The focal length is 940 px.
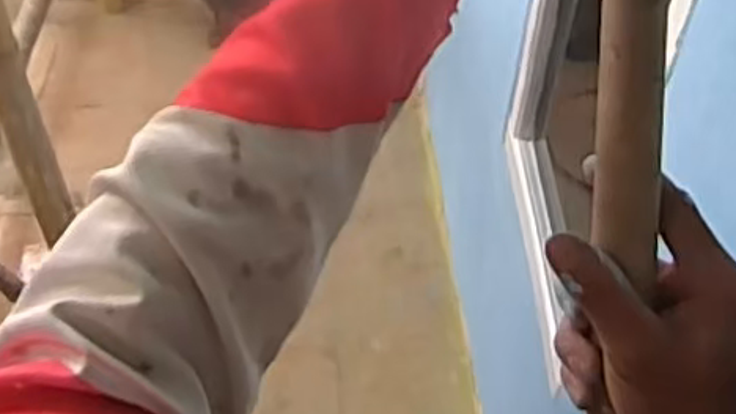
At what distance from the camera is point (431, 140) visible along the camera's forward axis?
2.420 meters

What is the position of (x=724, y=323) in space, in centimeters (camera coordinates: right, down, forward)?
(15.4, 5.0, 40.8)

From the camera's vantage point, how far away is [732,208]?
0.759m

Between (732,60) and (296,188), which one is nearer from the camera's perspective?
(296,188)

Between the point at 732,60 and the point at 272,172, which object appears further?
the point at 732,60

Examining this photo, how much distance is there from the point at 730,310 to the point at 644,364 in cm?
4.6

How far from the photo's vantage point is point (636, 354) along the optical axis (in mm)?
404

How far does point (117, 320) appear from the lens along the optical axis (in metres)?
0.332

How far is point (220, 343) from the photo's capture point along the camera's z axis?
14.40 inches

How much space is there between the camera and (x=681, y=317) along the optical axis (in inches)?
16.05

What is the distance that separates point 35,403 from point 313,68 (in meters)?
0.149

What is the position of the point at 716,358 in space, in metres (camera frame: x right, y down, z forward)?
(0.150, 0.065, 0.407)

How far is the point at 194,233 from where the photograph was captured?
0.345m

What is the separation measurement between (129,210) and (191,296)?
3.9 centimetres

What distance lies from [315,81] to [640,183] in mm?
158

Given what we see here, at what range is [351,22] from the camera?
0.339m

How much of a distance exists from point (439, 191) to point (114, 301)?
6.883 feet

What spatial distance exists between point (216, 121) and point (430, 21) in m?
0.092

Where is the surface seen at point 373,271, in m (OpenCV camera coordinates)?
(0.013, 0.151, 2.226)

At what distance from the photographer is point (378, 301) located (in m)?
2.158
